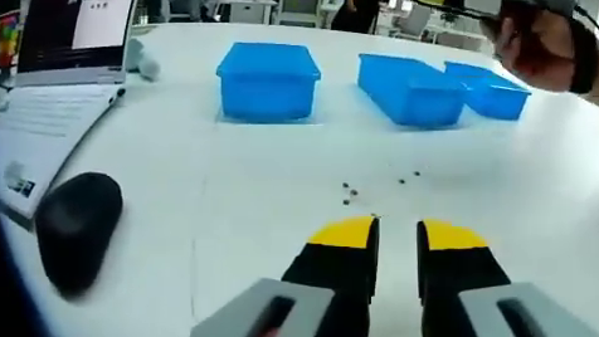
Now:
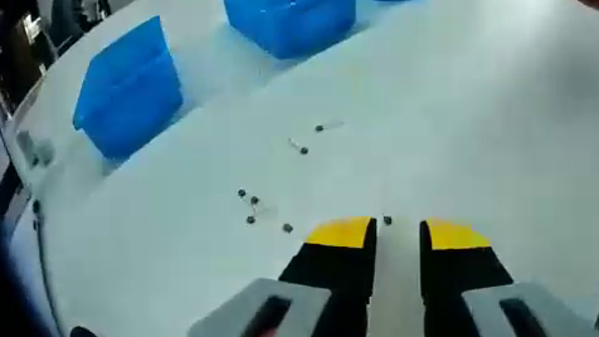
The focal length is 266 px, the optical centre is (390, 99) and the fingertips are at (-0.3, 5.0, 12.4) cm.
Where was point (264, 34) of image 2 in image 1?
[388, 100]
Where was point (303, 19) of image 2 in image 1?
[420, 102]
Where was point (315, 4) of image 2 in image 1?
[432, 94]
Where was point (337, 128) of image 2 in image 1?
[429, 180]
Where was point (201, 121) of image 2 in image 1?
[323, 133]
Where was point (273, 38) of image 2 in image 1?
[395, 105]
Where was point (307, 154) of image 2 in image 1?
[404, 184]
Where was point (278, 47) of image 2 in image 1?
[397, 113]
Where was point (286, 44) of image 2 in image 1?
[403, 113]
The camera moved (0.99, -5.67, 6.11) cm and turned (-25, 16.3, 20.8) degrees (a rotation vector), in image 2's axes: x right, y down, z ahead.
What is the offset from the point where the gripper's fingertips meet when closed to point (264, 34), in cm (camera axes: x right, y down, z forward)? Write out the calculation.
Same point in image 1: (388, 100)
Lens distortion: too large to triangulate
Depth ≈ 24.0 cm
Right of the camera ≈ -12.6 cm
Down from the camera ≈ -6.6 cm
Offset = (right, down, depth) - fingertips = (-12.6, -6.6, 24.0) - (-0.3, 5.0, 12.4) = (-12.3, -11.6, 11.6) cm
Between the fingers? no
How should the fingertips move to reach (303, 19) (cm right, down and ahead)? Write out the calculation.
Same point in image 1: (420, 102)
Lens distortion: too large to triangulate
Depth ≈ 24.0 cm
Right of the camera ≈ -8.4 cm
Down from the camera ≈ -7.8 cm
Offset = (right, down, depth) - fingertips = (-8.4, -7.8, 24.0) - (-0.3, 5.0, 12.4) = (-8.1, -12.8, 11.6) cm
Between the fingers? no
